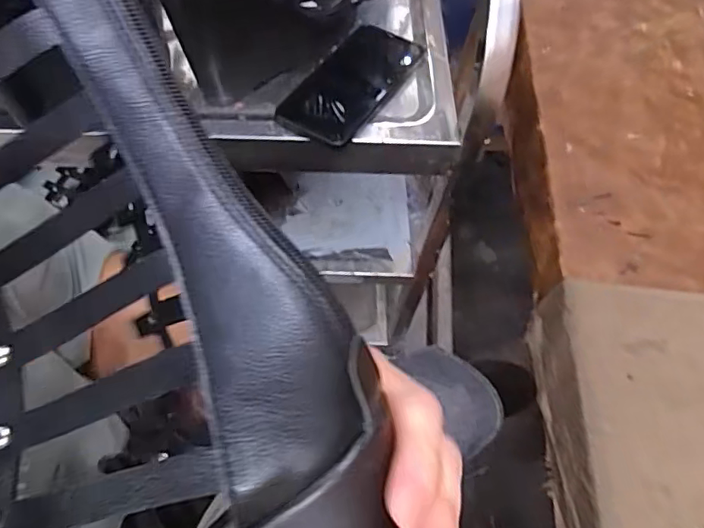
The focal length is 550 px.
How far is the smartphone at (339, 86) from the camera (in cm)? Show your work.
Edges: (398, 35), (301, 136)
True size parallel to the image plane ≈ 13.6 cm
Size in pixels = sqrt((398 - 301)^2 + (136 - 35)^2) = 140 px
Depth = focal length * true size / size in pixels = 550 * 13.6 / 140 = 53.4 cm
